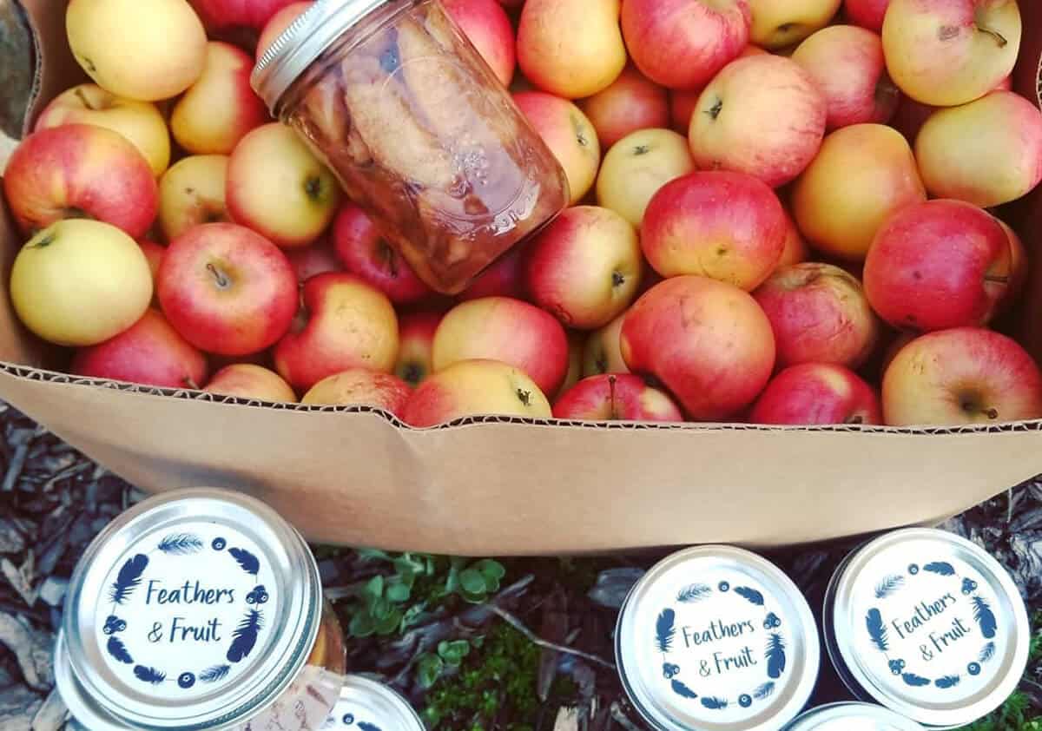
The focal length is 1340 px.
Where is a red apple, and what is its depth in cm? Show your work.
Position in the image: (700, 345)
Edges: (634, 304), (766, 385)
Apparent size = sqrt((766 - 634)**2 + (385 - 304)**2) = 155 px
Actual size ~ 6.7 cm
Depth = focal length * actual size / apparent size = 1340 * 6.7 / 155 = 57.9 cm
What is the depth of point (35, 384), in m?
0.491
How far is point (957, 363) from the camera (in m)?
0.556
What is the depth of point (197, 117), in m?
0.659
